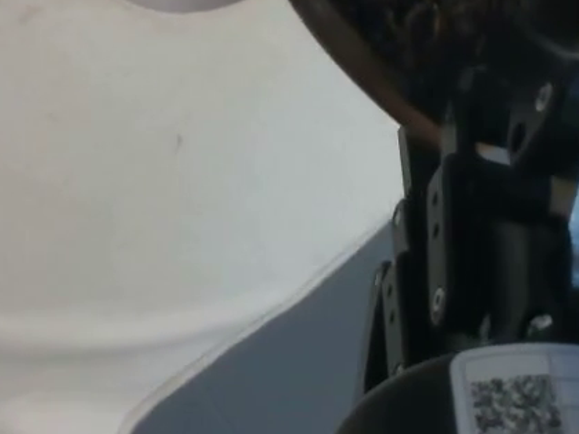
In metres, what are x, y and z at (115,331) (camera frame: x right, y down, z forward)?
(-0.120, 0.079, 0.587)

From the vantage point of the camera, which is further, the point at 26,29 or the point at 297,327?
the point at 297,327

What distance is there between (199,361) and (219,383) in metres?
0.64

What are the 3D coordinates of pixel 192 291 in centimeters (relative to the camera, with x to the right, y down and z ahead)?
(-7.0, 5.4, 60.5)

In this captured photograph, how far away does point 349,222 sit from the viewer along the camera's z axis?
658mm

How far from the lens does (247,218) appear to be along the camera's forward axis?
1.874ft

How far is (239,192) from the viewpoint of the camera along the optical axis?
21.35 inches

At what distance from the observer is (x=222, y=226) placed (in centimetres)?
56.3

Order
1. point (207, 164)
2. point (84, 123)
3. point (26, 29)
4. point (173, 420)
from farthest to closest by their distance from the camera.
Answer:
1. point (173, 420)
2. point (207, 164)
3. point (84, 123)
4. point (26, 29)

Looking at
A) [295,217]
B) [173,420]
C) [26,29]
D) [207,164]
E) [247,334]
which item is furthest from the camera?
[173,420]

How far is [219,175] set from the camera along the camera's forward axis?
1.696ft

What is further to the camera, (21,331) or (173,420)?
(173,420)

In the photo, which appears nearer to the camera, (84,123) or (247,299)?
(84,123)

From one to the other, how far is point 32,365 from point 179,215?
145mm

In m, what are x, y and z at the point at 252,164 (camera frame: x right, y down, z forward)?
(-0.023, -0.033, 0.527)

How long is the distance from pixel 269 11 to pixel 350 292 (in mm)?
938

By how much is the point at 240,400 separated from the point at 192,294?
2.415 feet

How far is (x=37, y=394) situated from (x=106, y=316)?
8.2cm

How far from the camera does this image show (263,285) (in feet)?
2.17

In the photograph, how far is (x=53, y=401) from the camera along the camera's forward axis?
0.61m

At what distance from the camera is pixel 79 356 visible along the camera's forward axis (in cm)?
58.6

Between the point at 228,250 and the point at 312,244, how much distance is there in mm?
87

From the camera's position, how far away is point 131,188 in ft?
1.57
